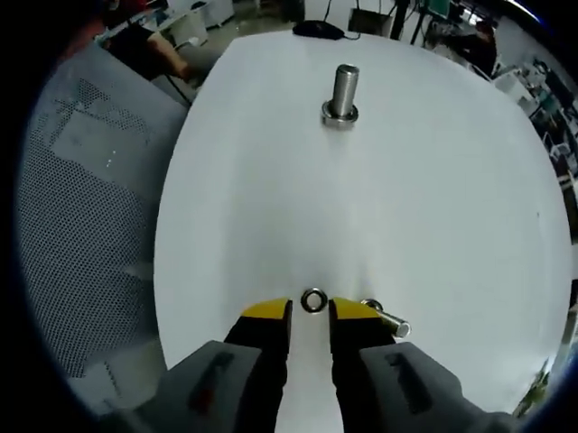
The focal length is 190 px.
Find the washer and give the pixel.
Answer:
(313, 299)

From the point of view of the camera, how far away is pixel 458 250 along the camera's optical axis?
0.458 feet

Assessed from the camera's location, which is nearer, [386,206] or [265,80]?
[386,206]

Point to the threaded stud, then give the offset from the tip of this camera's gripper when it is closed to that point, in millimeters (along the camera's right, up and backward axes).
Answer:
[343,90], offset (24, 161, -6)

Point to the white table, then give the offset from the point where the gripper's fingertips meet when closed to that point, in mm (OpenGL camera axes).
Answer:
(433, 180), offset (125, 92, -34)

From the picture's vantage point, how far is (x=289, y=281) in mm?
136

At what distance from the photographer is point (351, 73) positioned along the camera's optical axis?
0.12 m

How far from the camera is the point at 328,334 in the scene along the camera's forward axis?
124 millimetres

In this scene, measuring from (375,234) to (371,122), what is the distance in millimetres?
125

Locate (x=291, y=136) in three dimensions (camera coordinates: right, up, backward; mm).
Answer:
(-11, 77, -175)

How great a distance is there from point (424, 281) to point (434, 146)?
0.15m

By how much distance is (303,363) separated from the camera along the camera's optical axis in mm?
116

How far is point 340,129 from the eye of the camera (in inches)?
6.98

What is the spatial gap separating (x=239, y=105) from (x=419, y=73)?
32.8cm

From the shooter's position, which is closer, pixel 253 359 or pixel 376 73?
pixel 253 359

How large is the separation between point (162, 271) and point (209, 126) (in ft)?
0.53

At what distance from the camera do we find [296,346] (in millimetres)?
121

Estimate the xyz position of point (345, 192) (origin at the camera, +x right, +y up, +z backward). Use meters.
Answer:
(0.036, 0.020, -0.157)

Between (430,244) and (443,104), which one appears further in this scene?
(443,104)

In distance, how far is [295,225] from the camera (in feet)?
0.49
